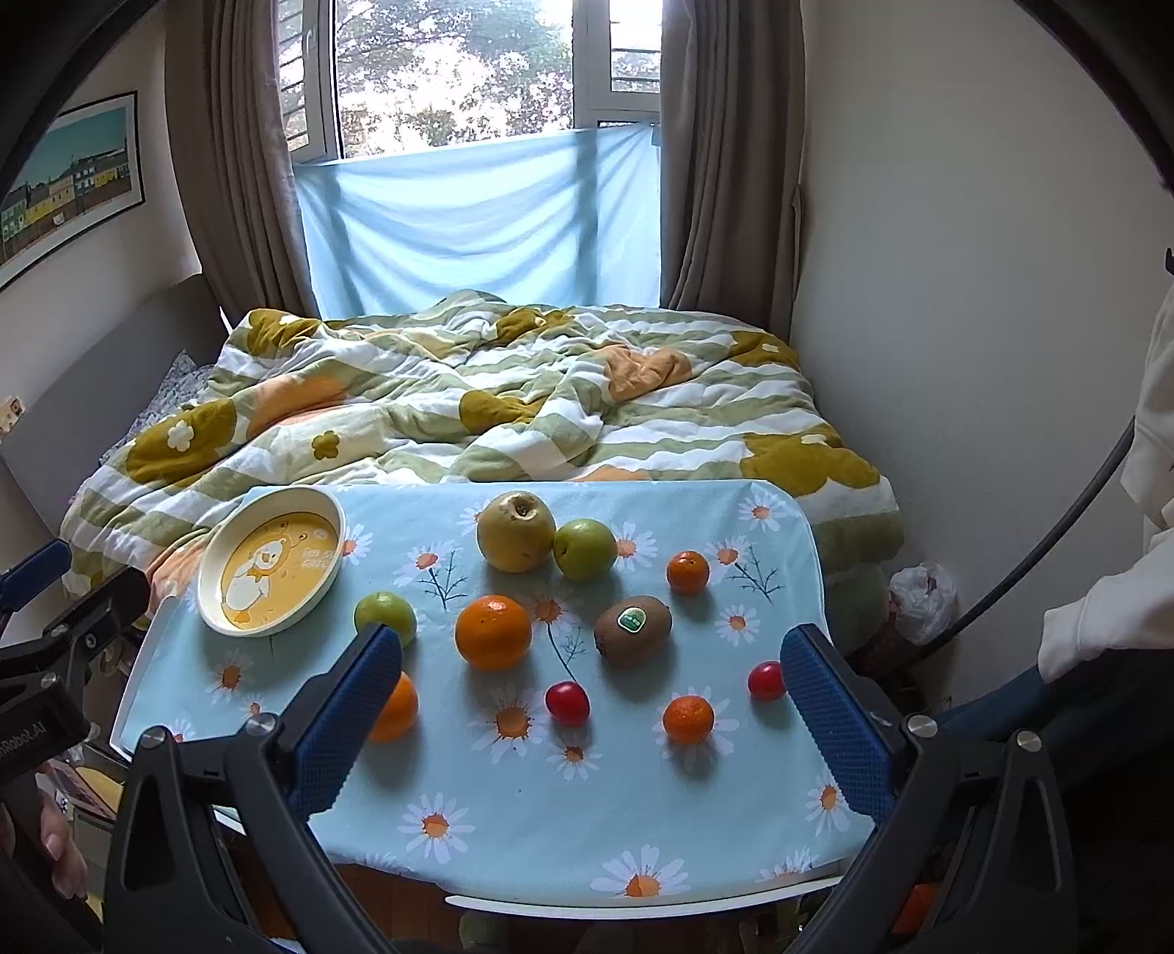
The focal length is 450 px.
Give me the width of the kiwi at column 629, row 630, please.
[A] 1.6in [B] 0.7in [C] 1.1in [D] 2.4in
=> [D] 2.4in
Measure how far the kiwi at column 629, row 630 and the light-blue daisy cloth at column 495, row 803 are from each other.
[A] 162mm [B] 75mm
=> [A] 162mm
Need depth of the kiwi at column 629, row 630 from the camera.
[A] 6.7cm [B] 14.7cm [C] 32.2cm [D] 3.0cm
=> [C] 32.2cm
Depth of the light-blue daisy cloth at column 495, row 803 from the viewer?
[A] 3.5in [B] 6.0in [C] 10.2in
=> [C] 10.2in
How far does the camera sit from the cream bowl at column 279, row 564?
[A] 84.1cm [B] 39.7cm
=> [B] 39.7cm
